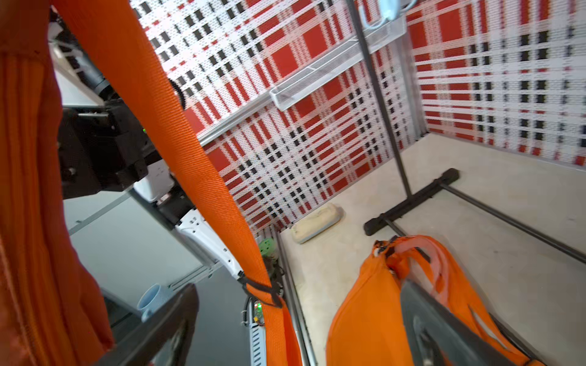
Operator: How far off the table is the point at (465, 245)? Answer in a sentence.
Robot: Its height is 0mm.
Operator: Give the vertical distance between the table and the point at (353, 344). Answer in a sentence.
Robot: Its height is 108mm.
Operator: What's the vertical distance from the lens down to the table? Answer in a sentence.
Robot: It's 488mm up.
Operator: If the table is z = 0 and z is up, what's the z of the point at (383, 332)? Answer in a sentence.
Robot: Its height is 102mm.
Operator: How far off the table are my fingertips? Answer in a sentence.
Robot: The tips are 406mm up.
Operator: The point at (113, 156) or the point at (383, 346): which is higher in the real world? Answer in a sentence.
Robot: It's the point at (113, 156).
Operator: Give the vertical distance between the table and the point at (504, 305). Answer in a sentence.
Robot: Its height is 0mm.
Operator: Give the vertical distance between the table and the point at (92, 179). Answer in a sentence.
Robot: It's 488mm up.
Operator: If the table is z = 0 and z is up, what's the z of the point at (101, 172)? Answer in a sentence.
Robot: It's 488mm up.
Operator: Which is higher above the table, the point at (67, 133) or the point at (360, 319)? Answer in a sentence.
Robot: The point at (67, 133) is higher.
